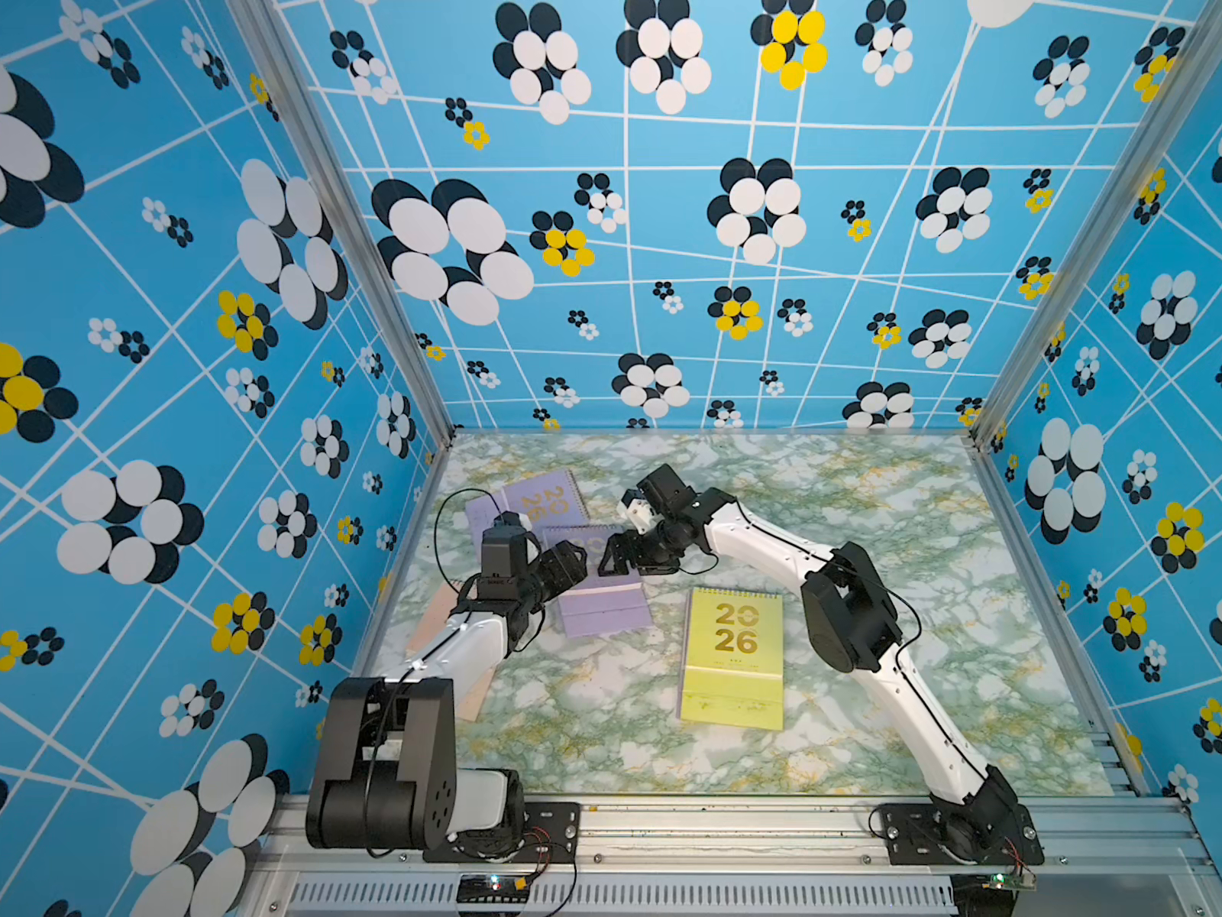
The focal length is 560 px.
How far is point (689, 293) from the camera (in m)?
1.023
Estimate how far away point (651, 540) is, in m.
0.890
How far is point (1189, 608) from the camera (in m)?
0.772
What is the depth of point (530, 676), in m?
0.894
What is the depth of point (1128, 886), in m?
0.745
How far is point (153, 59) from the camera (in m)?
0.583
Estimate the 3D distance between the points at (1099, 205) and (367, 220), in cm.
115.9
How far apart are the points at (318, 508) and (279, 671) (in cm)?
23.4
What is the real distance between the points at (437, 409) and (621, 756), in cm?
80.7
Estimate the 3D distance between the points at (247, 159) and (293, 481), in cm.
41.0
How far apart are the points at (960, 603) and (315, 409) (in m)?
1.093
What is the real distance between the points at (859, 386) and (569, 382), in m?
0.610
